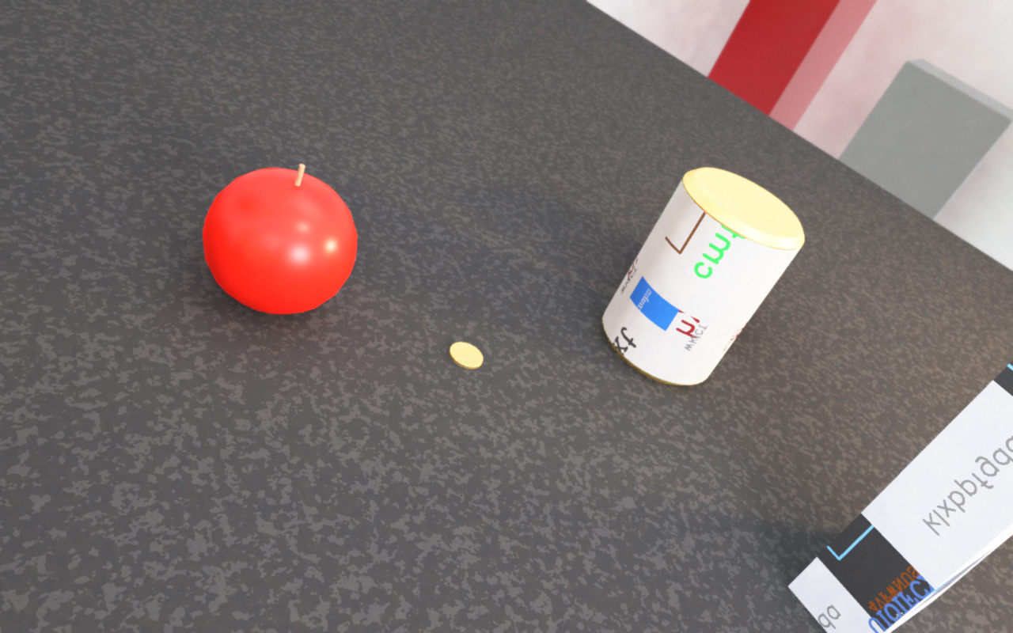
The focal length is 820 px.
Camera distance of the can @ (700, 276)?
around 43.7cm
From this vantage point, how far off is the coin @ (465, 355)?
around 42.7cm
Let me know the depth of the spot at pixel (101, 555).
around 27.4cm
What's the camera depth reading for the spot at pixel (637, 42)?
around 107.5cm
Out of the spot at pixel (700, 195) and the spot at pixel (945, 517), which is closer in?
the spot at pixel (945, 517)
